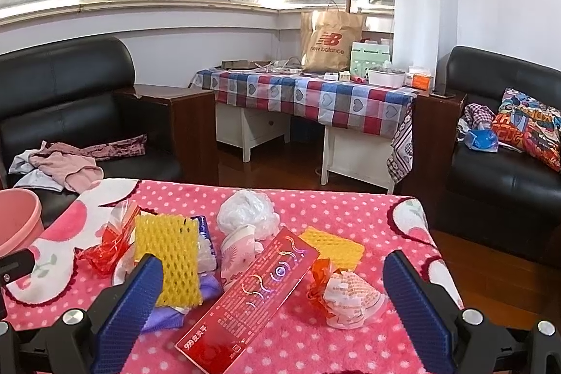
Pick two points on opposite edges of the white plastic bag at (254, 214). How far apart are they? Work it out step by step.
Actual size ≈ 6.8 cm
Opposite edges: (219, 209), (279, 219)
Apparent size = √((279 - 219)² + (219 - 209)²) = 61 px
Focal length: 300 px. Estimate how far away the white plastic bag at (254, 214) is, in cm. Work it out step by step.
Depth = focal length × actual size / apparent size = 300 × 6.8 / 61 = 33.4 cm
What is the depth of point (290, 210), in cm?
39.5
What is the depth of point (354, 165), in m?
1.402
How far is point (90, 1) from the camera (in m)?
1.046
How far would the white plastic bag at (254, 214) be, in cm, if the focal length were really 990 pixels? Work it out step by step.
Depth = focal length × actual size / apparent size = 990 × 6.8 / 61 = 110.4 cm
